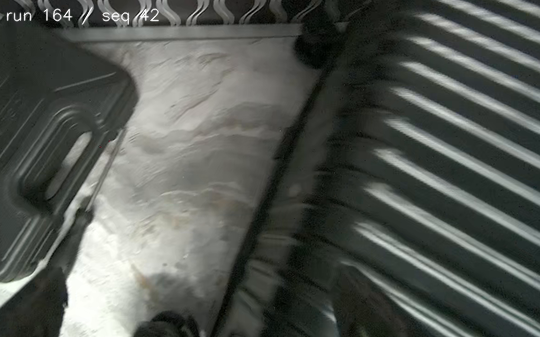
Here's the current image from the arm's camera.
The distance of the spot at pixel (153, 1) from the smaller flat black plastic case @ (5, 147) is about 10.0 inches.
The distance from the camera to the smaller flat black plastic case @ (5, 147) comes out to 10.4 inches.
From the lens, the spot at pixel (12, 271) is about 10.2 inches away.
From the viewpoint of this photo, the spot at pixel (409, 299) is 7.1 inches away.
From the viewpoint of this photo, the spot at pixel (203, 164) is 14.8 inches away.
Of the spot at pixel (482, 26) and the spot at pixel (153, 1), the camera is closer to the spot at pixel (482, 26).
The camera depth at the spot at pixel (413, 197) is 7.5 inches.
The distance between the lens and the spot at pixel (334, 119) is 8.5 inches.
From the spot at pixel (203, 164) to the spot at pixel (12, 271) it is 8.5 inches.
